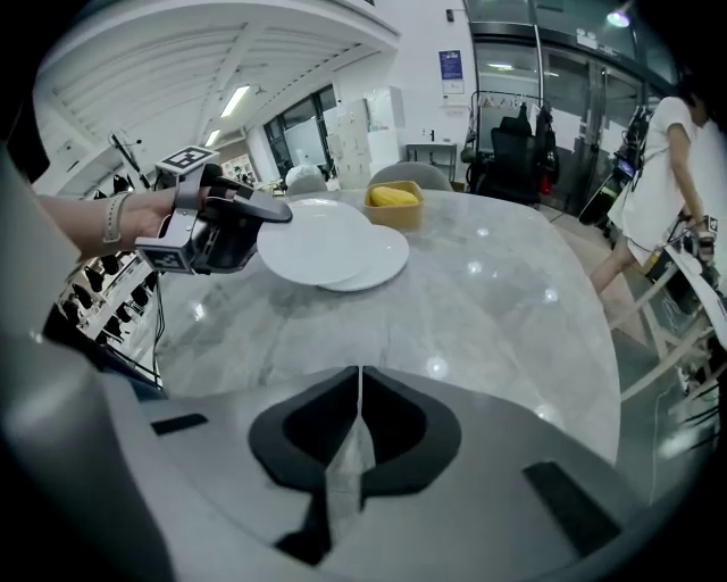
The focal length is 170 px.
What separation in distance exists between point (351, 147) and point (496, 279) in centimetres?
336.9

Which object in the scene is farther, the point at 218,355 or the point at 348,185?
the point at 348,185

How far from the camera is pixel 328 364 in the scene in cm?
15.4

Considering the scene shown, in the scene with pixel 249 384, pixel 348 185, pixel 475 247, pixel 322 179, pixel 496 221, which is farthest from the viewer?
pixel 348 185

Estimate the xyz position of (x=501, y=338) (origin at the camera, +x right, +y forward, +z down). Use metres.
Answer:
(0.135, 0.138, 0.053)

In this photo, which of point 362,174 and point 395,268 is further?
point 362,174

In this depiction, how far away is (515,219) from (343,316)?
0.389 metres

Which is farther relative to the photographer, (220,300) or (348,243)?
(220,300)

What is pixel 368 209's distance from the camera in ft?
0.955

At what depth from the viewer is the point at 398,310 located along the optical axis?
18.4 cm

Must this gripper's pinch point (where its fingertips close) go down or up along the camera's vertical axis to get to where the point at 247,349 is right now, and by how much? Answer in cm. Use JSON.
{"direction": "down", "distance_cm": 2.7}

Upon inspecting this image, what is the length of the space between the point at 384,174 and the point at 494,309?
1.872 ft

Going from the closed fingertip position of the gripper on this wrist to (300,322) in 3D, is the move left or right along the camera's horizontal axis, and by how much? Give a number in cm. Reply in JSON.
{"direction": "left", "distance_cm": 6.8}

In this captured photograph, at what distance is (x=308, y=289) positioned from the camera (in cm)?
23.3

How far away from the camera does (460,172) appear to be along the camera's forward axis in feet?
7.193

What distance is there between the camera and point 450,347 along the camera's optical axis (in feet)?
0.475

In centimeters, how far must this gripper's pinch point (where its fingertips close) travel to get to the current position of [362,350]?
5.4

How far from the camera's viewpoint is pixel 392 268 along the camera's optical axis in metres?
0.215

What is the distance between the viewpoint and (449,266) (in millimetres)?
217

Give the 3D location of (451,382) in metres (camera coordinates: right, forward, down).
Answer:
(0.074, 0.123, 0.083)

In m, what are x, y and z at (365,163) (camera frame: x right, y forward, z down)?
(0.025, 2.622, -2.105)

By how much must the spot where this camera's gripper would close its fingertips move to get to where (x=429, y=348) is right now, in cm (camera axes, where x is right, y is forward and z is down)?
(6.9, 4.2, 0.7)

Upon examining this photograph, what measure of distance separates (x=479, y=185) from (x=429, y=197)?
2.214 metres

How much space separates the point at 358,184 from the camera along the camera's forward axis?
3020 millimetres

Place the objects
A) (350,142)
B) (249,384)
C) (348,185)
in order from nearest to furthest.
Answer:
1. (249,384)
2. (350,142)
3. (348,185)

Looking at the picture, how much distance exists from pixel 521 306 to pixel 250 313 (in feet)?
1.149

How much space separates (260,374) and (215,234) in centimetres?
17.5
